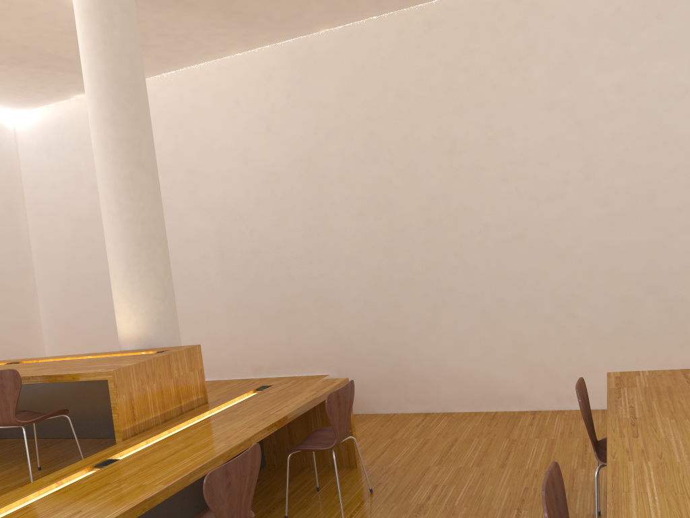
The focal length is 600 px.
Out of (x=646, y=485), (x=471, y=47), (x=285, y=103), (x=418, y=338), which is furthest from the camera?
(x=285, y=103)

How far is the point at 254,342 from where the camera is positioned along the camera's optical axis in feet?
19.2

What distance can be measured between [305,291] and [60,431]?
2.30 m

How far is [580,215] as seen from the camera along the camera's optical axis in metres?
4.59

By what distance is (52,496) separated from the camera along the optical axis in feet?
8.07

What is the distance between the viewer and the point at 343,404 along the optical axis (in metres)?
3.39

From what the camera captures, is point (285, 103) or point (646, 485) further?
point (285, 103)

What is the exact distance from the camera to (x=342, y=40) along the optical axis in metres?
5.30

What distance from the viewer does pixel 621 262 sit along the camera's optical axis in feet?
14.7

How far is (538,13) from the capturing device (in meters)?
4.63

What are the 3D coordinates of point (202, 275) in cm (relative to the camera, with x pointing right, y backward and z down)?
(-144, -604, 17)

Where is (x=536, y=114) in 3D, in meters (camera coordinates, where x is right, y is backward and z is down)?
(1.50, -4.68, -1.13)

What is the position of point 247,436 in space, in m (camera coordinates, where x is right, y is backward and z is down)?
(-0.48, -2.96, 0.88)

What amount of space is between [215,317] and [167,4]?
291 cm

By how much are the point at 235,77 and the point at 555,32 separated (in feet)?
9.57

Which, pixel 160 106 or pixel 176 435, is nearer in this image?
pixel 176 435

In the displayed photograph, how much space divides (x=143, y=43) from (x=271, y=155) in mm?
1476

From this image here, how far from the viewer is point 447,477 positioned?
3.67 meters

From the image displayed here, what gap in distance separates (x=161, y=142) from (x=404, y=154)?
2635 mm

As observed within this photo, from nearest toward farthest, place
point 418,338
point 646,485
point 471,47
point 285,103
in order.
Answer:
point 646,485, point 471,47, point 418,338, point 285,103

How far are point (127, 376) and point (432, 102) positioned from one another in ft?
10.6

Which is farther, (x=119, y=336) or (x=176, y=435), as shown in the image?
(x=119, y=336)

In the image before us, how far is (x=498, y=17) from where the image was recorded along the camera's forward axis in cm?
475
